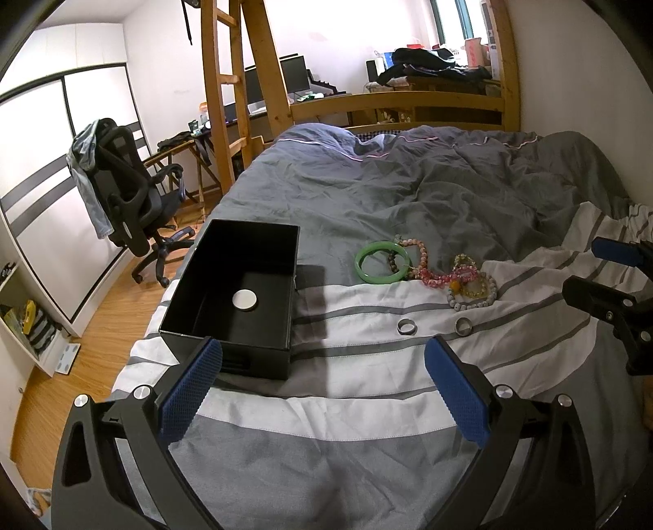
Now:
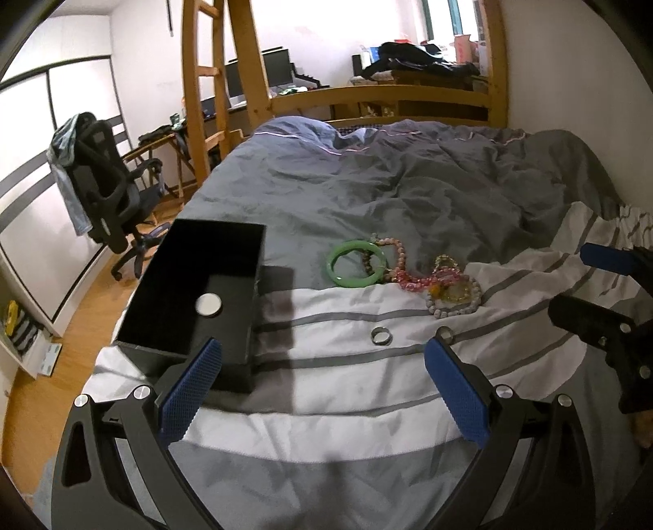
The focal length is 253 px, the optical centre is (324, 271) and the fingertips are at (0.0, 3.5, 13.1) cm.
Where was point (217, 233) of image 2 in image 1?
[251, 233]
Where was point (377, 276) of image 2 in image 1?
[401, 273]
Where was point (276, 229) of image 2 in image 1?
[306, 231]
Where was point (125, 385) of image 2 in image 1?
[162, 373]
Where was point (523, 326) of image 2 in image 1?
[535, 318]
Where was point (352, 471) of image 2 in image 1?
[382, 449]
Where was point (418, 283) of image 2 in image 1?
[440, 279]
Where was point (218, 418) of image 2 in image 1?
[257, 402]
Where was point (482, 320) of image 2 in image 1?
[498, 312]
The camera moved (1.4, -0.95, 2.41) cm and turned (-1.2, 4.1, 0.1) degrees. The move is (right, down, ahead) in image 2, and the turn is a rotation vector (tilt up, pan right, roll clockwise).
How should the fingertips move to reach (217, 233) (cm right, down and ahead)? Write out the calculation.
Match in image 1: (251, 233)
Lens distortion: too large to triangulate
Estimated depth ≈ 27.8 cm
Right of the camera ≈ -12.7 cm
Down from the camera ≈ -4.5 cm
Offset = (right, down, depth) − fingertips = (-12.7, -4.5, 27.8) − (0.0, 3.5, 13.1) = (-12.7, -8.0, 14.7) cm
Would closing now pinch that exact spot? no
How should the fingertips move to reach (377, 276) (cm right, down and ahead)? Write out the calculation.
Match in image 1: (401, 273)
Lens distortion: small
Without the rotation = (401, 273) rotated by (1.2, -4.1, -0.1) degrees = (382, 268)
Shift in y = 268 − 276 = -8 px, too small to triangulate
Estimated depth ≈ 29.4 cm
Right of the camera = (x − centre x) × depth ÷ focal length = (377 − 324) × 29.4 ÷ 253 = 6.2 cm
Down from the camera = (y − centre y) × depth ÷ focal length = (276 − 271) × 29.4 ÷ 253 = 0.6 cm
Offset = (right, down, depth) − fingertips = (6.2, 0.6, 29.4) − (0.0, 3.5, 13.1) = (6.2, -2.9, 16.3) cm
Would closing now pinch that exact spot? no
